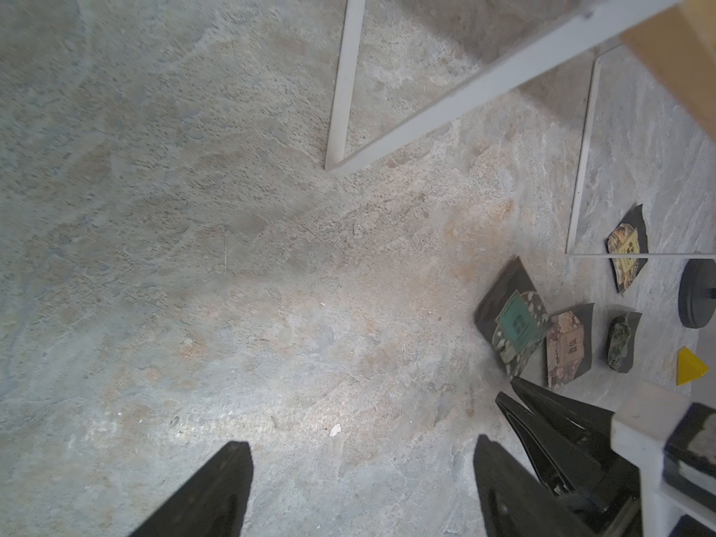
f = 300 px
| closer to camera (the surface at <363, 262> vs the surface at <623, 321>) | The surface at <363, 262> |
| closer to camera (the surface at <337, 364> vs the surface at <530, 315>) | The surface at <337, 364> |
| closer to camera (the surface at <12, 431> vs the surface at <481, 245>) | The surface at <12, 431> |
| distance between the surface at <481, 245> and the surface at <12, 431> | 31 centimeters |
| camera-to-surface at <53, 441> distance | 14 centimeters |
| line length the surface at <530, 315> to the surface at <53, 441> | 35 centimeters |
